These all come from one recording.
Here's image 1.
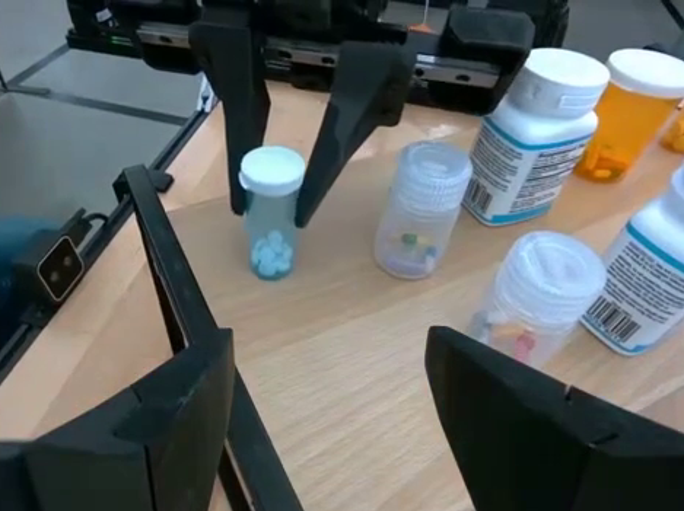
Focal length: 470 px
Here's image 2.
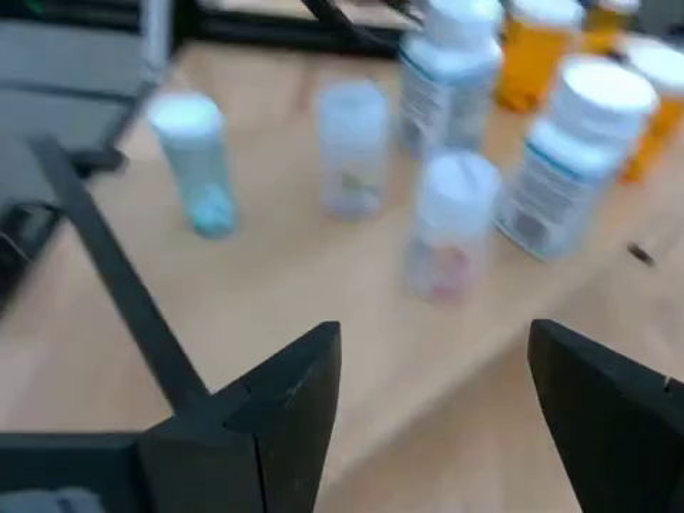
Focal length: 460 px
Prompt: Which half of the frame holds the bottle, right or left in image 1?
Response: Right.

